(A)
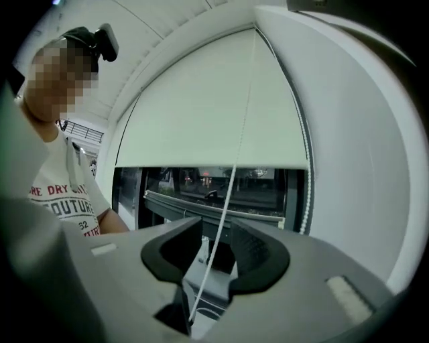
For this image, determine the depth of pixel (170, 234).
6.5 cm
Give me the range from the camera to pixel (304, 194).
22.0 cm
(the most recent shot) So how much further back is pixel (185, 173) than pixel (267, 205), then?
20.2 cm
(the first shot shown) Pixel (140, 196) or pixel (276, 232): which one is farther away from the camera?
pixel (140, 196)
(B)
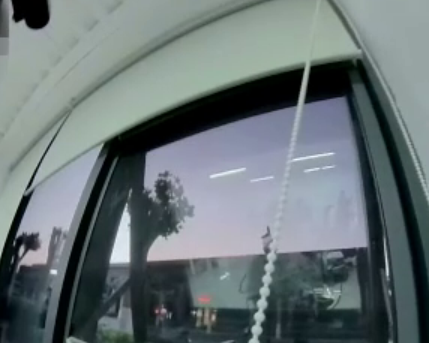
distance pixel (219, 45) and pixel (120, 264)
81.2 cm
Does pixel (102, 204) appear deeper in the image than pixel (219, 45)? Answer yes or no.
no
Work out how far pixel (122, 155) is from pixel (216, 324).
70.1 cm
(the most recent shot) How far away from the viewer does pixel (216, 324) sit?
37.1 cm
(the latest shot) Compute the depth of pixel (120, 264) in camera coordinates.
59.7 cm
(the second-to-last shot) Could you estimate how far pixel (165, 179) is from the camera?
58.1 cm
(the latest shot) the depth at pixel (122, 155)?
86.7 cm
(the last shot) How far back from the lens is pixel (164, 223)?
60.2 cm
